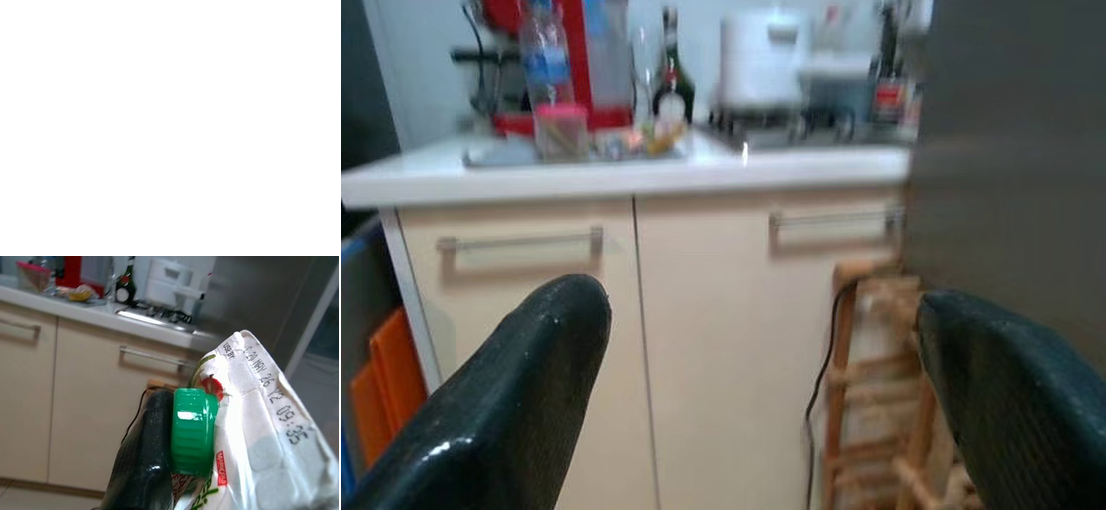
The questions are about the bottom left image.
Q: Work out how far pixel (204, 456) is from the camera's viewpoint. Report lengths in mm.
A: 65
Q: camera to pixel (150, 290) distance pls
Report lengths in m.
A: 0.881
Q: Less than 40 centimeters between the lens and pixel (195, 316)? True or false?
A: false
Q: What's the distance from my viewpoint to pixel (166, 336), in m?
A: 0.611
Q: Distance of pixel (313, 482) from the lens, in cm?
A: 6.1
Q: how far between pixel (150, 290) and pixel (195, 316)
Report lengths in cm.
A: 22.1
